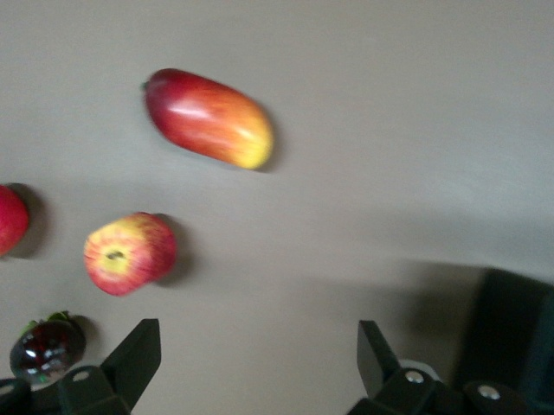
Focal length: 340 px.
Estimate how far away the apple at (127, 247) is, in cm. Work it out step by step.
Physical span: about 5.8 cm
Endpoints: (115, 221), (145, 283)
Apparent span = sqrt((145 - 115)^2 + (283 - 221)^2) = 69 px
Distance from the camera = focal length * physical span / apparent span = 340 * 5.8 / 69 = 28.6 cm
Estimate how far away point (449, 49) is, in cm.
29.5
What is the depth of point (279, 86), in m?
0.315
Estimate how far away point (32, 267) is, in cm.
35.9
